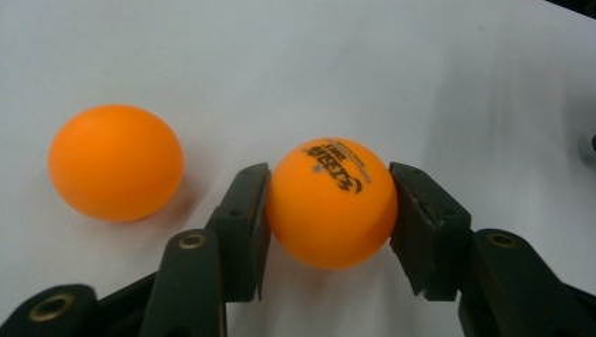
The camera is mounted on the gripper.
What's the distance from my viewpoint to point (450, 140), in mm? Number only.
163
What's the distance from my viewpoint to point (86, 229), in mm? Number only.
113
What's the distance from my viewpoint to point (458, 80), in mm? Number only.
191
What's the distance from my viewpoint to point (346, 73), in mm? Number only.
180
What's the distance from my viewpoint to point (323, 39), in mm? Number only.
194
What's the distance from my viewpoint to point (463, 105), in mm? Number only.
179
